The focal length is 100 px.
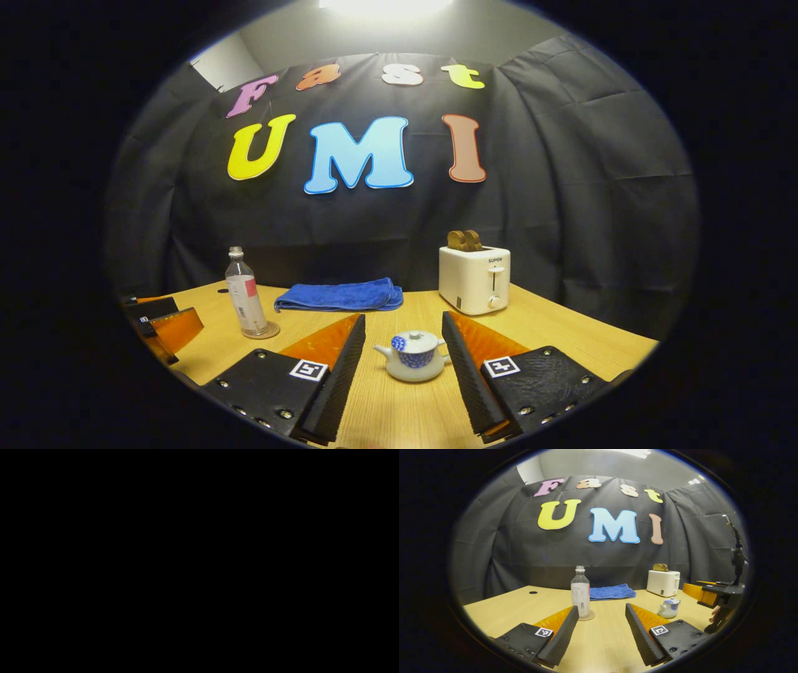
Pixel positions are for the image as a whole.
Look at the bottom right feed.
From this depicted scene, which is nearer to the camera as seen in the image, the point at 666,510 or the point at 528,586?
the point at 528,586

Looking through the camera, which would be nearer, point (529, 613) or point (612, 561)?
point (529, 613)

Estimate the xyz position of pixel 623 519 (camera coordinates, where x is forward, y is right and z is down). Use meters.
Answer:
(0.696, 0.194, -0.373)

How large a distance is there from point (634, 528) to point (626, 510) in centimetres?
20.2

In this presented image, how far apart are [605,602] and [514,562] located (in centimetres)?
81.2

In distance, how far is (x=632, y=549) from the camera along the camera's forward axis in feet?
2.30

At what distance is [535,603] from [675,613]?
620 millimetres

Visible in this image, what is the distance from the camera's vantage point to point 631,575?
0.71 metres

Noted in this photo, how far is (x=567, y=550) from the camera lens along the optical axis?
0.67 meters

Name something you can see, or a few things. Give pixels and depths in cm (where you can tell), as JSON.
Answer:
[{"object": "round coaster", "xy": [588, 617], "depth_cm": 32.2}, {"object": "clear water bottle", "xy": [580, 593]}, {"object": "teapot", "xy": [669, 607], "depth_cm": 24.7}]

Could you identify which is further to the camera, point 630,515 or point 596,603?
point 630,515

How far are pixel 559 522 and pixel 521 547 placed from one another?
396 mm

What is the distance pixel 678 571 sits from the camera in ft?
2.44

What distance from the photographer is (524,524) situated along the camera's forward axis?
0.64 metres

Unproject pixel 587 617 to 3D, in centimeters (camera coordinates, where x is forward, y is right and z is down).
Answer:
(32.2, -4.4, 24.0)

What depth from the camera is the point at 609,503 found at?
0.71 m

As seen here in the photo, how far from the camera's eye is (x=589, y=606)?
1.460ft

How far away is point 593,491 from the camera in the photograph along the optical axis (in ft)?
2.35
